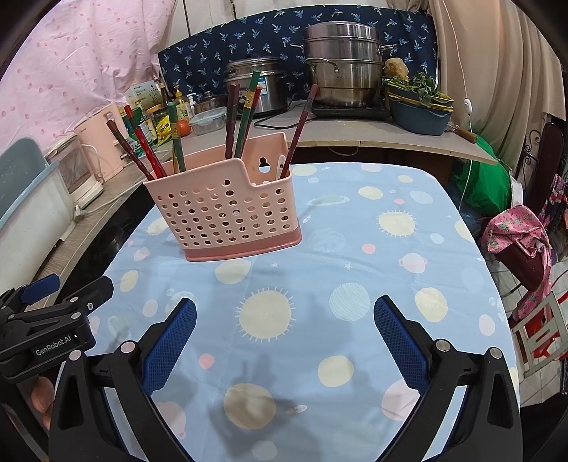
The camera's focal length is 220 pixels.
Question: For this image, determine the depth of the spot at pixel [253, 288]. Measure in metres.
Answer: 0.27

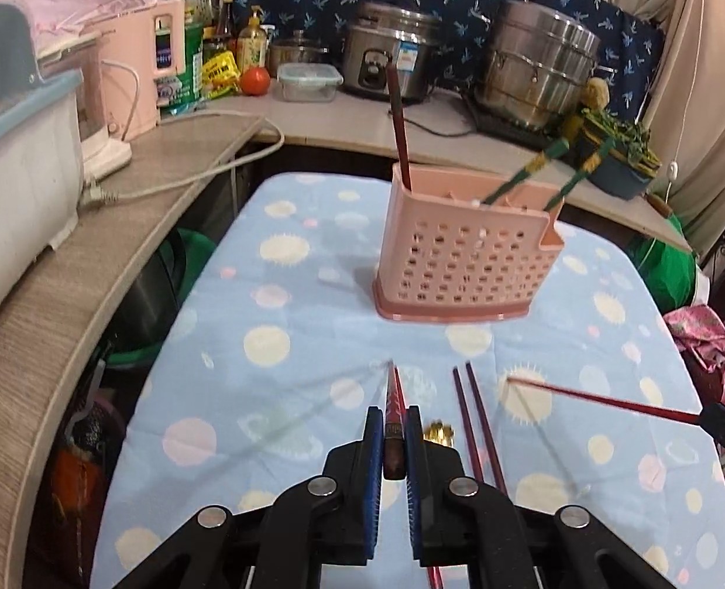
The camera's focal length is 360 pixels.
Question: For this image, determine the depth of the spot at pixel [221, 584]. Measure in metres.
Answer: 0.05

